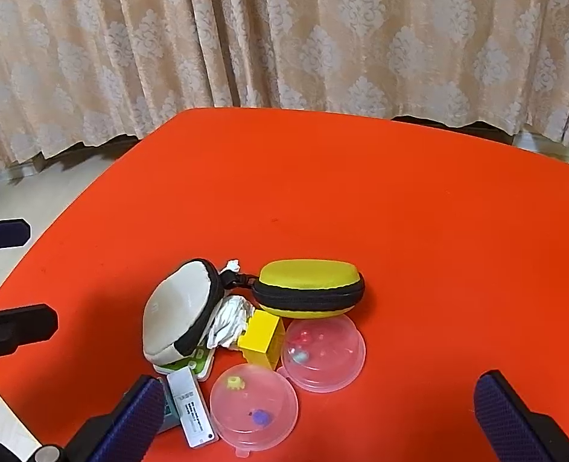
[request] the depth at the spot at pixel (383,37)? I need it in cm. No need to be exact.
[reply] 101 cm
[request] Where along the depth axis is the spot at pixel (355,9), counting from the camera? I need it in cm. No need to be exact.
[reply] 95 cm
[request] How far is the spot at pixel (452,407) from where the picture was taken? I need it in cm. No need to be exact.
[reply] 21 cm
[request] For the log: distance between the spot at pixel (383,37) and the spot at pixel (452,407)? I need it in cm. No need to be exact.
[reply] 109 cm
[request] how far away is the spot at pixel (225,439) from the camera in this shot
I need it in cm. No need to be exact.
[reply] 22 cm
